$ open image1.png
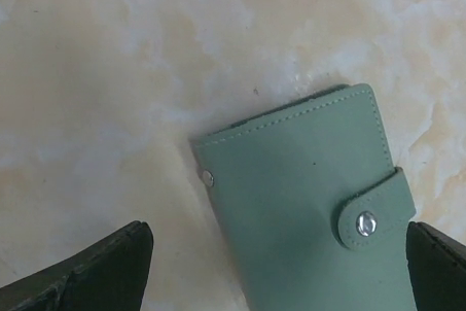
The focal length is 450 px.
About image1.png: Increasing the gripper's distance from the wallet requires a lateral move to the left.
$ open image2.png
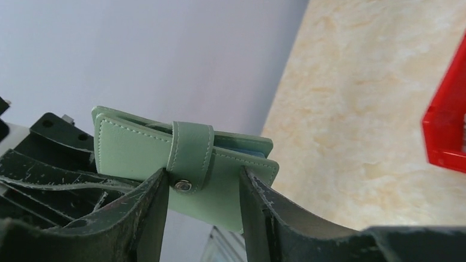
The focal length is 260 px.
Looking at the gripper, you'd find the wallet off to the left in this shot.
